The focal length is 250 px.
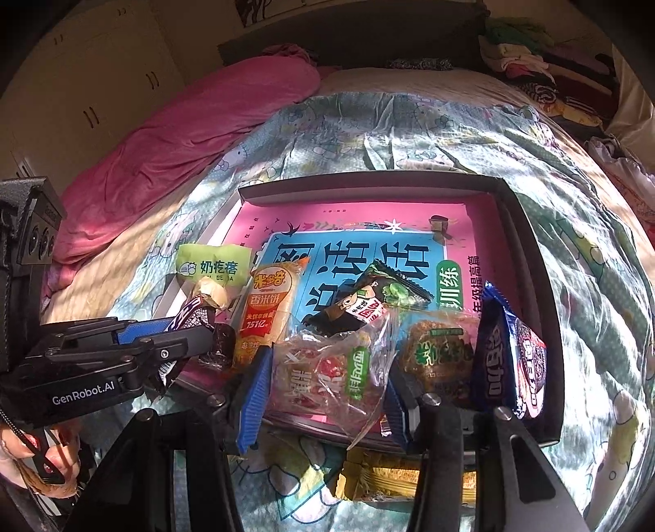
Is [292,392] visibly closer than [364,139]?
Yes

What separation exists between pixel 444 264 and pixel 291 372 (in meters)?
0.139

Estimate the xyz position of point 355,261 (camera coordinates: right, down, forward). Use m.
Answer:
(0.025, -0.020, 0.201)

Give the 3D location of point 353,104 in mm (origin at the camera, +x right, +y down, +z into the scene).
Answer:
(61, -381, 424)

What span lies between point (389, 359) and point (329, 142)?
0.384 metres

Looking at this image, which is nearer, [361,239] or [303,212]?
[361,239]

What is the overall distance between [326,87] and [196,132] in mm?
646

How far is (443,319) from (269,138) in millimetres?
525

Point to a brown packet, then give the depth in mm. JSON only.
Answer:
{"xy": [437, 356], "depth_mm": 110}

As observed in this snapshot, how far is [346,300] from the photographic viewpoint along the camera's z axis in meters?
0.152

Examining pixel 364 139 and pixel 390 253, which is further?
pixel 364 139

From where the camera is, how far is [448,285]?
167 mm

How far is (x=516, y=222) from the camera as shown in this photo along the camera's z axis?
16.1 cm

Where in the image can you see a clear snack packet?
(328, 368)

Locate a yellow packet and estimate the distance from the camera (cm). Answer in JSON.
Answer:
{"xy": [389, 478], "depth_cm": 9.8}

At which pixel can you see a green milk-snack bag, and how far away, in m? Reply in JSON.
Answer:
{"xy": [213, 265], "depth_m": 0.213}

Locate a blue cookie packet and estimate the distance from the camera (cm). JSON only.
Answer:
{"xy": [507, 360], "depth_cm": 8.2}

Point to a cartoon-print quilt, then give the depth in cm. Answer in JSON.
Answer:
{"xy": [409, 135], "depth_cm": 35.0}

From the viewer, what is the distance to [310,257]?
21.9 centimetres

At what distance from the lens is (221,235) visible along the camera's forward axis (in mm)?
266

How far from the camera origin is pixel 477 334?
11.2cm

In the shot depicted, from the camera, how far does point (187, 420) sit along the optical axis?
2.49 inches

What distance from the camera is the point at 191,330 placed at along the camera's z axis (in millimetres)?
141
